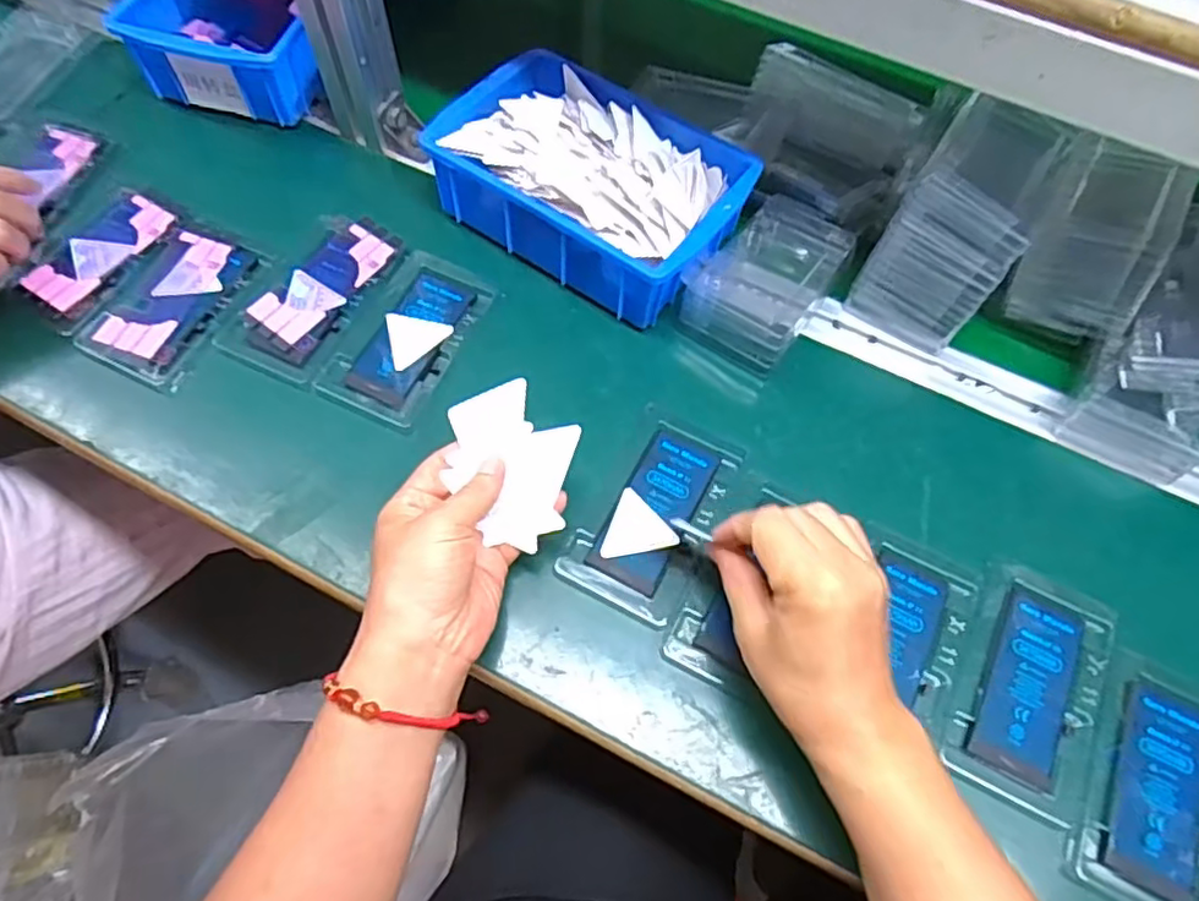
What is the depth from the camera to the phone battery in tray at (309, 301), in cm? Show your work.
Opposite edges: (372, 221), (257, 368)
True span parallel to the image plane ≈ 12.8 cm
Span in pixels = √((372 - 257)² + (368 - 221)²) = 187 px
Focal length ≈ 740 px
Depth = focal length × true span / span in pixels = 740 × 12.8 / 187 = 50.7 cm
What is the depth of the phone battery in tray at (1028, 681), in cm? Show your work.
Opposite edges: (1065, 588), (1004, 800)
True span parallel to the image plane ≈ 12.1 cm
Span in pixels = √((1065 - 1004)² + (800 - 588)²) = 221 px
Depth = focal length × true span / span in pixels = 740 × 12.1 / 221 = 40.5 cm
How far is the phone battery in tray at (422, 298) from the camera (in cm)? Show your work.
Opposite edges: (455, 265), (358, 410)
True span parallel to the image plane ≈ 11.6 cm
Span in pixels = √((455 - 358)² + (410 - 265)²) = 174 px
Depth = focal length × true span / span in pixels = 740 × 11.6 / 174 = 49.3 cm
